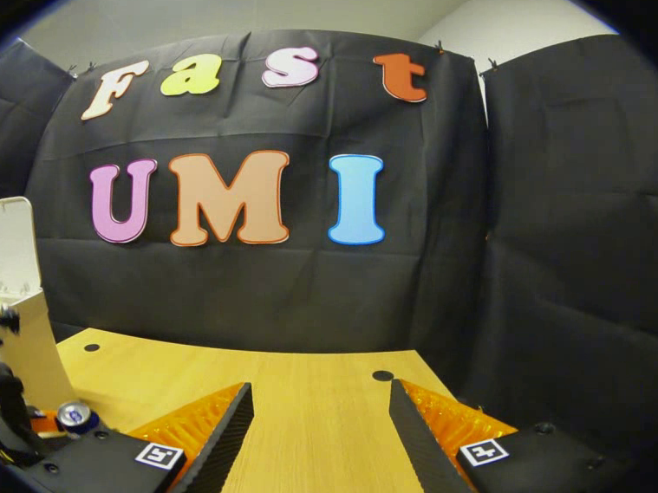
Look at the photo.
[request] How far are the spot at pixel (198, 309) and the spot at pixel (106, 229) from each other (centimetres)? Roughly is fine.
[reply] 45
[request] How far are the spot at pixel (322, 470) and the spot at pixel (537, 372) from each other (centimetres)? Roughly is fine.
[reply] 66
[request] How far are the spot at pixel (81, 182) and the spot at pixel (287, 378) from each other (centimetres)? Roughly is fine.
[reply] 99
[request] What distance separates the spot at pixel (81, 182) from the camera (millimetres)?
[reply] 690
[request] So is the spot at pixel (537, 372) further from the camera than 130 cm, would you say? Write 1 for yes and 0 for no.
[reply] 0
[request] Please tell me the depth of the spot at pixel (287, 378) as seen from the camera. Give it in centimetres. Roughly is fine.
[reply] 60
